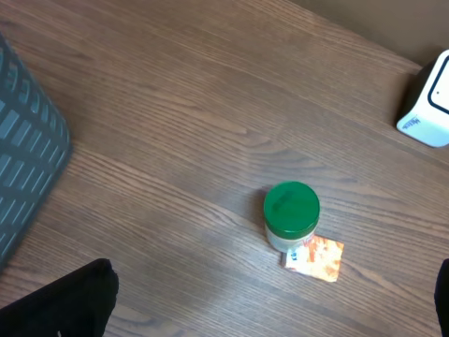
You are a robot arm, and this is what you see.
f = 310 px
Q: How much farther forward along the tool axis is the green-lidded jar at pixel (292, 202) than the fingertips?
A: around 0.231 m
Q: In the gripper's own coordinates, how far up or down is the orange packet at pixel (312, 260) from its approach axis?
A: 0.215 m down
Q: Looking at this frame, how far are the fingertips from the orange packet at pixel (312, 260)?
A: around 0.328 m
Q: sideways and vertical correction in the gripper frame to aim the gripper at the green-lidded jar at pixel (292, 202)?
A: 0.034 m right and 0.119 m down
